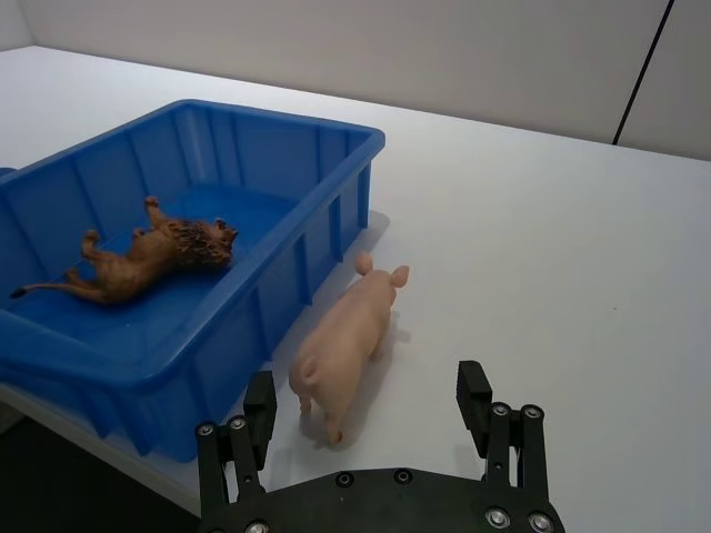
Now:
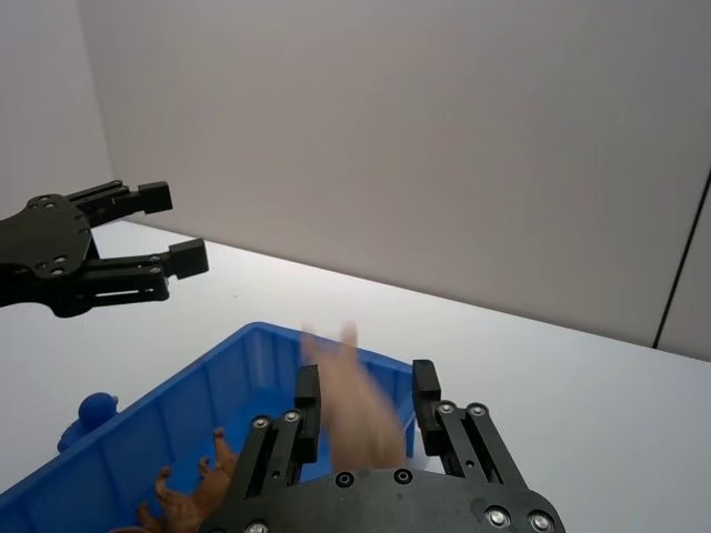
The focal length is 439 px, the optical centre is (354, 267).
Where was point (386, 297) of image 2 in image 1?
[339, 107]
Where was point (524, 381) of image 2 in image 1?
[483, 172]
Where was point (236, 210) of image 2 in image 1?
[163, 19]
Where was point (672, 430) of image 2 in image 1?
[624, 204]
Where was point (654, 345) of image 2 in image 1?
[614, 142]
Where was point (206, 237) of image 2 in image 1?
[133, 59]
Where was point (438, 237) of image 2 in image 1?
[395, 33]
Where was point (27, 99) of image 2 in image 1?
out of view
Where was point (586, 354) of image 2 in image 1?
[546, 150]
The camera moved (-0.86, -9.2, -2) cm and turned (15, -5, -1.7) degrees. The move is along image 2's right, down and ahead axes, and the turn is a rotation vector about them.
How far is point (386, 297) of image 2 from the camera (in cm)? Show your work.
In image 1: (339, 107)
Lens distortion: small
Corrected for the turn = (339, 107) rotated by (-15, 5, 1.7) degrees = (380, 229)
Disparity in y = 229 − 297 = -68 px
Pixels from centre = 229 − 267 = -38 px
Depth = (focal length × move down − pixels from centre × move ahead) ÷ disparity = (439 × (-9.2) − (-38) × (-2)) ÷ (-68) = (-4038.8 − 76) ÷ (-68) = -4114.8 ÷ (-68) = 60.5 cm
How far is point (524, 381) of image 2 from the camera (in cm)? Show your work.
In image 1: (483, 172)
Lens distortion: small
Corrected for the turn = (483, 172) rotated by (-15, 5, 1.7) degrees = (524, 292)
Disparity in y = 292 − 381 = -89 px
Pixels from centre = 292 − 267 = 25 px
Depth = (focal length × move down − pixels from centre × move ahead) ÷ disparity = (439 × (-9.2) − 25 × (-2)) ÷ (-89) = (-4038.8 − (-50)) ÷ (-89) = -3988.8 ÷ (-89) = 44.8 cm
